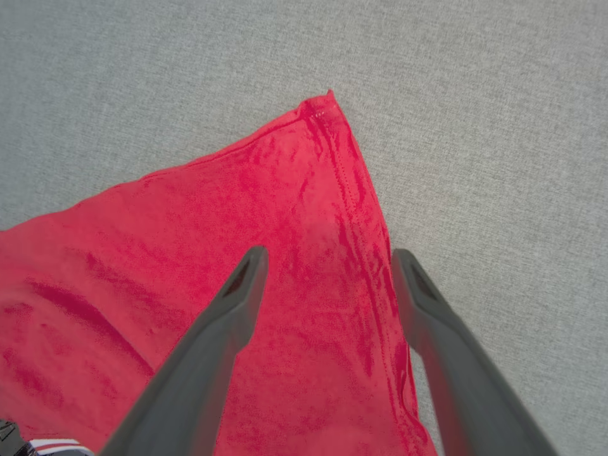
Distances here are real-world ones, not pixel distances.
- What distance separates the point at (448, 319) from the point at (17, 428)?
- approximately 33.6 centimeters
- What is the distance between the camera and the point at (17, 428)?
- approximately 23.8 centimeters
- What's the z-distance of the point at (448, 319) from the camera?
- approximately 7.5 centimeters
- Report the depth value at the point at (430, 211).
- approximately 18.5 centimeters
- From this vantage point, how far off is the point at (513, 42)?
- approximately 18.4 centimeters
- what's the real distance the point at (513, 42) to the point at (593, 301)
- approximately 16.7 centimeters
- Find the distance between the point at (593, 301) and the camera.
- approximately 17.2 centimeters
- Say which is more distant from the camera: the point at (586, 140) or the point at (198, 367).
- the point at (586, 140)
